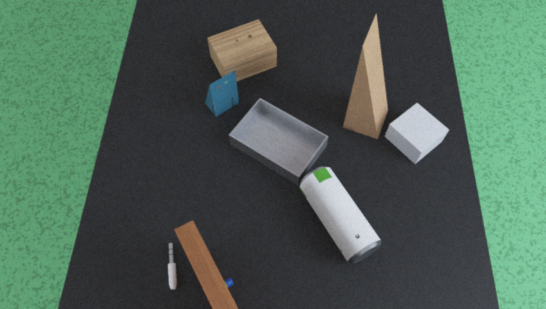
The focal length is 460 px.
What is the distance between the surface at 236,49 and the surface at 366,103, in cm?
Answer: 23.8
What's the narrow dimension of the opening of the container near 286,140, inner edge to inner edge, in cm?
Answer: 7.8
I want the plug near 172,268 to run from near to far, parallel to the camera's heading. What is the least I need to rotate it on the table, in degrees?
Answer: 9
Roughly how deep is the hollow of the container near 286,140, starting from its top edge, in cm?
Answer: 2.6
